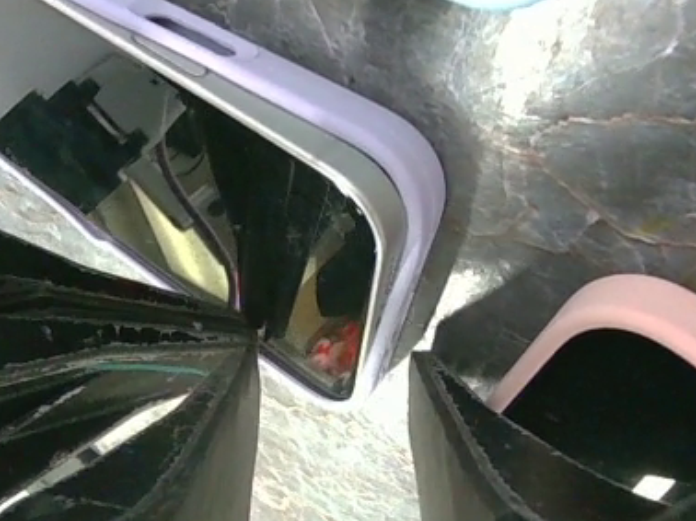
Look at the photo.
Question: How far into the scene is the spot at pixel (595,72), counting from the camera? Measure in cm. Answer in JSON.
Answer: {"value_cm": 9.8}

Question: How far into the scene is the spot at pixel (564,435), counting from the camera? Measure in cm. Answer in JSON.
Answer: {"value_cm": 12.1}

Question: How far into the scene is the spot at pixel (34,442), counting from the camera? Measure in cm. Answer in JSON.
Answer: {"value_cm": 15.0}

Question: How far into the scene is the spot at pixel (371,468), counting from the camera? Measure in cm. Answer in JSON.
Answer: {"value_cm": 18.8}

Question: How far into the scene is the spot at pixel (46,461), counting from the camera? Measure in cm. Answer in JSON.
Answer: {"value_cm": 15.1}

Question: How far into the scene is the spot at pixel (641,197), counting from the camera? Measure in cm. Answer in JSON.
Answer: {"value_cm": 10.3}

